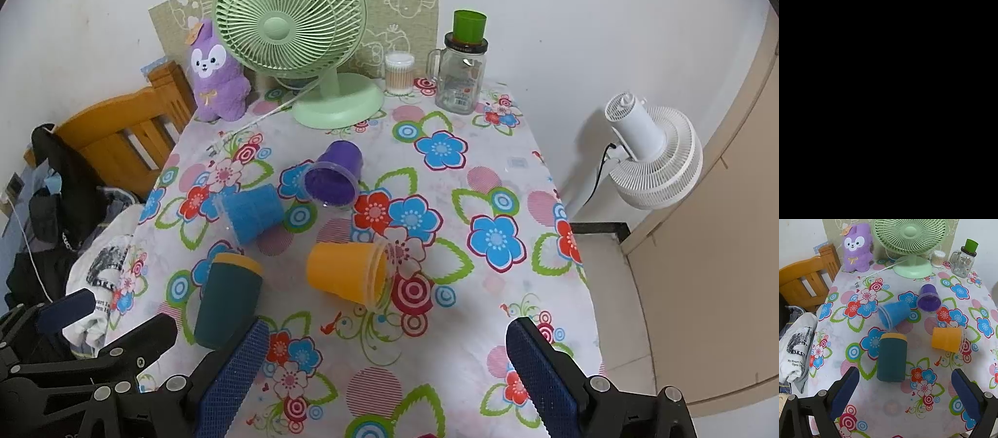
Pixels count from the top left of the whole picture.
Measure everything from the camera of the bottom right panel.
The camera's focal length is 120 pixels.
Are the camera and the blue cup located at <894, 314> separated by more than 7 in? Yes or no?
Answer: yes
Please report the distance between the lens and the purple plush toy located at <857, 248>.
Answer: Maybe 417 mm.
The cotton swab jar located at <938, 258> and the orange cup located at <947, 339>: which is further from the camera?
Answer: the cotton swab jar
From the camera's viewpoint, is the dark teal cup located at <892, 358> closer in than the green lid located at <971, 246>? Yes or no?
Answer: yes
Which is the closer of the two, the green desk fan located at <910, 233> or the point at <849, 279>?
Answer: The green desk fan located at <910, 233> is closest.
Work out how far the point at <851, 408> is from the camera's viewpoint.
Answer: Close to 260 mm.
